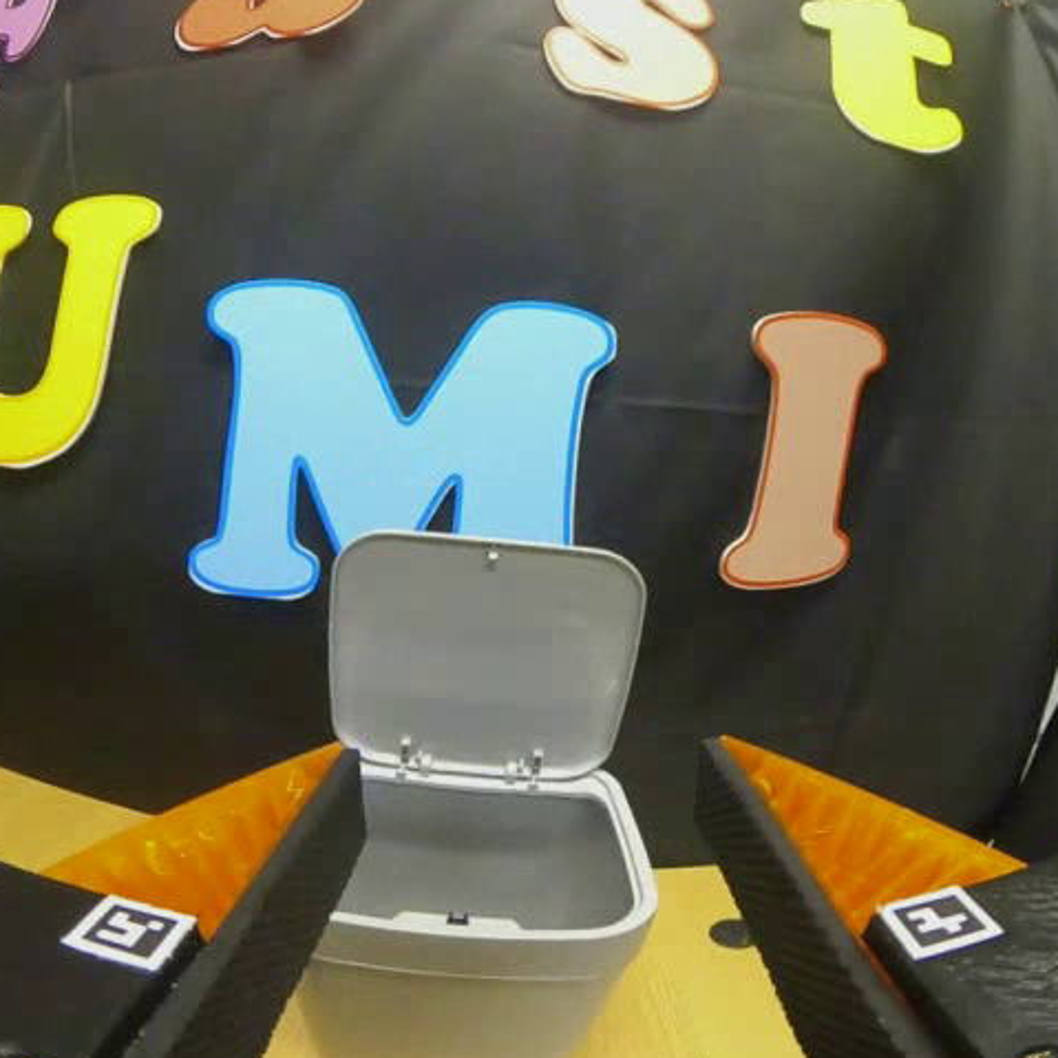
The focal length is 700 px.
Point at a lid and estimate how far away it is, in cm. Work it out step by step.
Position in the image: (482, 623)
Opposite edges: (329, 642), (630, 671)
Size in pixels = sqrt((630 - 329)**2 + (671 - 642)**2) = 302 px
True size ~ 18.6 cm
Distance = focal length * true size / size in pixels = 700 * 18.6 / 302 = 43.1 cm
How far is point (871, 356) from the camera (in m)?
0.606
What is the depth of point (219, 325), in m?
0.533
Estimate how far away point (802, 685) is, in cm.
64.7
